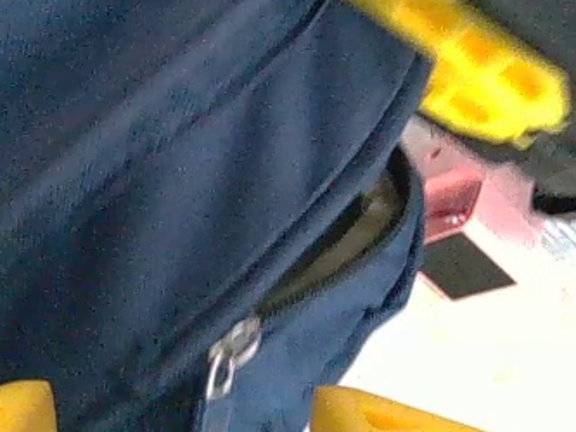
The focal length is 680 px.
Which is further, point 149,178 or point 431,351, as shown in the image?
point 431,351

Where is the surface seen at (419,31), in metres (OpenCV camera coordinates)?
(0.027, -0.039, 0.146)

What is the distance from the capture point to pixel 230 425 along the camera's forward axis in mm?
159

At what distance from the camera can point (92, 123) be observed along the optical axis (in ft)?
0.426

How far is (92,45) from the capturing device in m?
0.135

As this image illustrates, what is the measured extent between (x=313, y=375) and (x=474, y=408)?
0.793 ft

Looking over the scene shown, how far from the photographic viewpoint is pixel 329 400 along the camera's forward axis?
8.8 cm

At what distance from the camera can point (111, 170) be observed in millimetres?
135

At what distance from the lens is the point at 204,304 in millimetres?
140

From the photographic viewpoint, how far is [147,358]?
0.138 m

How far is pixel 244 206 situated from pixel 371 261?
5.0cm

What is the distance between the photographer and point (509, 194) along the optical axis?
1.271 ft

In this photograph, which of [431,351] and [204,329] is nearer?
[204,329]

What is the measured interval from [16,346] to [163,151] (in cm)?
5.1

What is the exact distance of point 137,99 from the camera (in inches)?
5.14

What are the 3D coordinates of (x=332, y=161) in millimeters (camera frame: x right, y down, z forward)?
(9, -12, 147)

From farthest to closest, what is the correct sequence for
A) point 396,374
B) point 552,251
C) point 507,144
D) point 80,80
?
point 552,251
point 396,374
point 507,144
point 80,80

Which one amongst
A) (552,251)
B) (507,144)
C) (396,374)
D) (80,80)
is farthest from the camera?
(552,251)

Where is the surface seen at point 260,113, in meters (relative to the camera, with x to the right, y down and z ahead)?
(-0.006, -0.022, 0.146)

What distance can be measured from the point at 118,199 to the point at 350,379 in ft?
0.782

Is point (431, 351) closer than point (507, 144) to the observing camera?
No

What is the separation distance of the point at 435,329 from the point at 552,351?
102 mm

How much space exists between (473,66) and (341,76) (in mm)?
27
